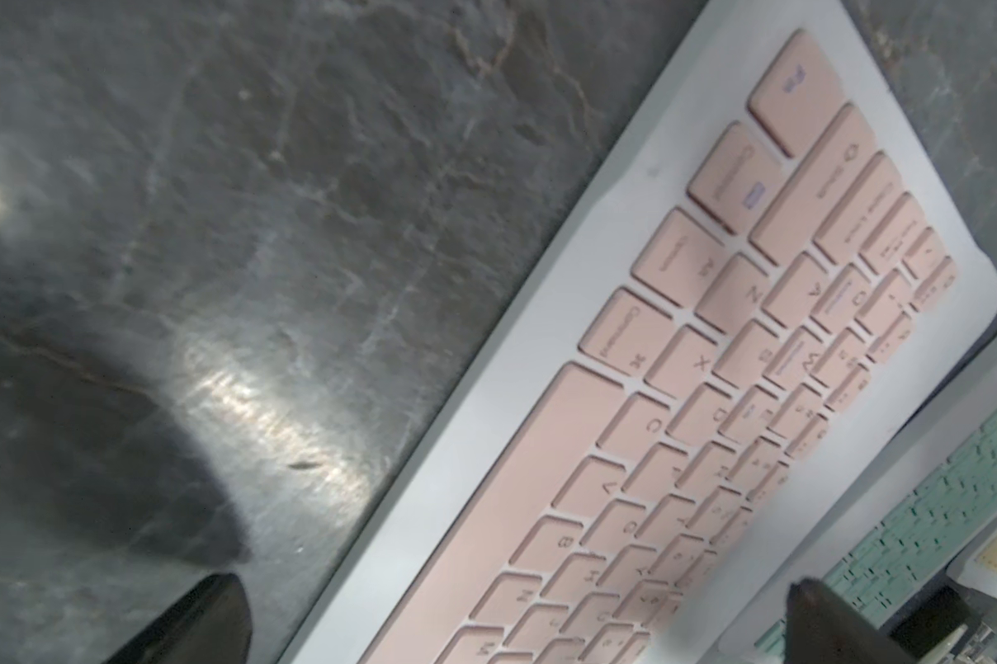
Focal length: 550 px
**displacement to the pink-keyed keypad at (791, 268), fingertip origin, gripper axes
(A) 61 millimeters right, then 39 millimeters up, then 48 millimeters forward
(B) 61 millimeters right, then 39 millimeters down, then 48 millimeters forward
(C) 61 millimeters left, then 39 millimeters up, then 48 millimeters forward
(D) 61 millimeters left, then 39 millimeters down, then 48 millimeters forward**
A

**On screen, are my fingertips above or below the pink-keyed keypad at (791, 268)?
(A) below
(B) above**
A

